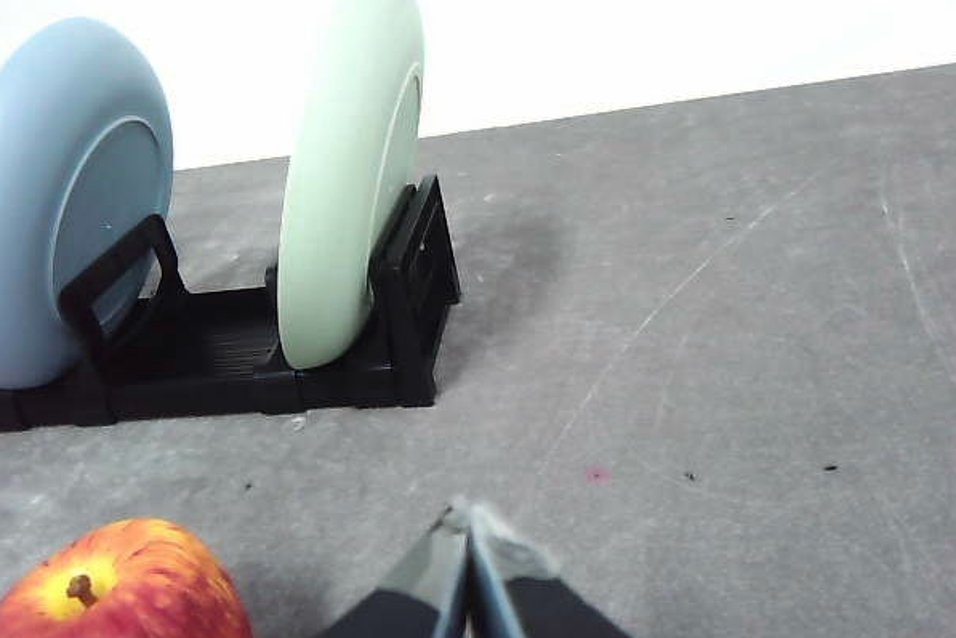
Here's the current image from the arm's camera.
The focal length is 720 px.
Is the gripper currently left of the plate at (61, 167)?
No.
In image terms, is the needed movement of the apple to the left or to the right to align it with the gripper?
right
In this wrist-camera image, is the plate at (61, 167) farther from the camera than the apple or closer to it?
farther
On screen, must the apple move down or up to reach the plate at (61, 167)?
up
